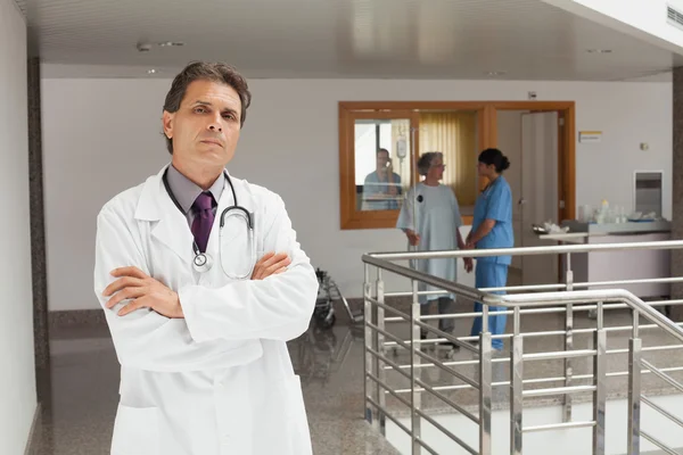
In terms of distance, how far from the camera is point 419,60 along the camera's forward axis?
24.6 feet

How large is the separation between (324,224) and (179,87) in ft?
23.3

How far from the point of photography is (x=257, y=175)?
349 inches

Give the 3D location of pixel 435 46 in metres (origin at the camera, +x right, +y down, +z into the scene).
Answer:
(0.70, -1.35, 6.60)

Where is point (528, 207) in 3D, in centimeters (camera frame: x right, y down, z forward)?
(238, -25, 1127)

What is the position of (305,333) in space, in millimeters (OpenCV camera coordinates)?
(-322, 955, 7961)

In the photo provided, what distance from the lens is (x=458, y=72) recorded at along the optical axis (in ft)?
28.0

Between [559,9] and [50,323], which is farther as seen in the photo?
[50,323]

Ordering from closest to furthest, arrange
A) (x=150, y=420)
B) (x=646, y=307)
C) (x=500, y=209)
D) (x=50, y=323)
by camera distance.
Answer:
(x=150, y=420) < (x=646, y=307) < (x=500, y=209) < (x=50, y=323)

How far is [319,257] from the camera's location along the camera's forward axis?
9023 mm

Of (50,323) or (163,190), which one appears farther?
(50,323)

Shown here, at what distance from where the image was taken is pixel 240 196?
2020 mm

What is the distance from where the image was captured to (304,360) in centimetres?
674

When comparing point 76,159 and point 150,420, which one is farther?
point 76,159

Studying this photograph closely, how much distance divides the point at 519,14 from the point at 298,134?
4.01 m

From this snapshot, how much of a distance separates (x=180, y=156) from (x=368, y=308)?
2.81 m

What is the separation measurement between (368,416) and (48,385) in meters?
2.43

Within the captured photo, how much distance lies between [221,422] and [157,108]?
703cm

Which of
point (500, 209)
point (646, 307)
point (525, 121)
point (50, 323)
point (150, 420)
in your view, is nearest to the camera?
point (150, 420)

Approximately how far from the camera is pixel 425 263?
23.2ft

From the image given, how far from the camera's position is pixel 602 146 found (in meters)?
9.84

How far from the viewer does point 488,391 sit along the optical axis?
3.27 meters

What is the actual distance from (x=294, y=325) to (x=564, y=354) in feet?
5.68
